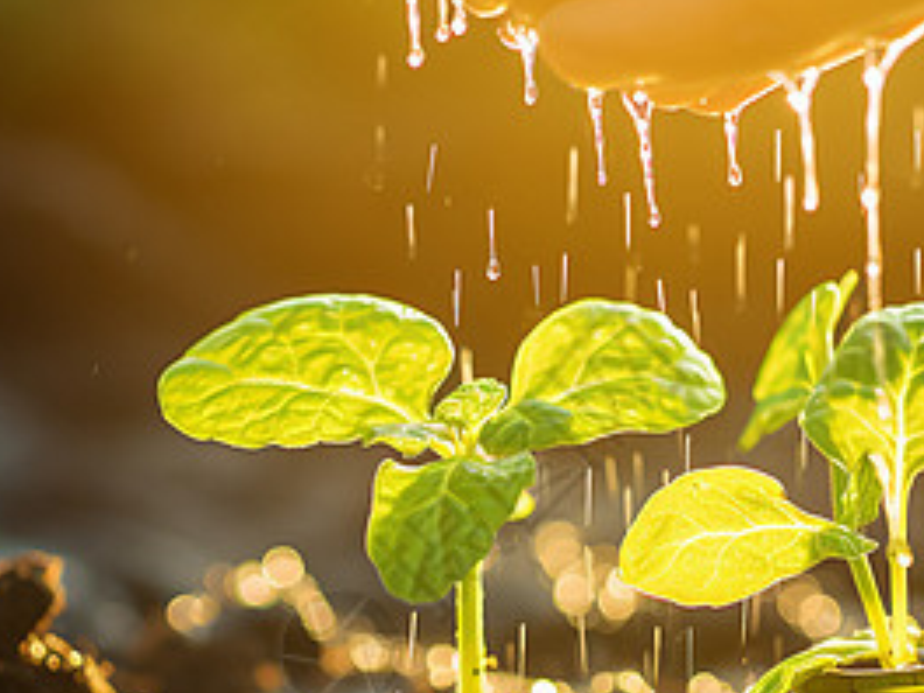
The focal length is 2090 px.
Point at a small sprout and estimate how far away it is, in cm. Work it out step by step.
Position in the image: (449, 435)
Endpoints: (162, 407), (708, 414)
Apparent size = √((708 − 162)² + (414 − 407)²) = 546 px
Physical size ≈ 7.7 cm
Distance from the camera = focal length × physical size ÷ apparent size = 2090 × 7.7 ÷ 546 = 29.5 cm
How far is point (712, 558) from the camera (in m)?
0.287
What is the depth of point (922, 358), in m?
0.273
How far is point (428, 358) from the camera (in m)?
0.302
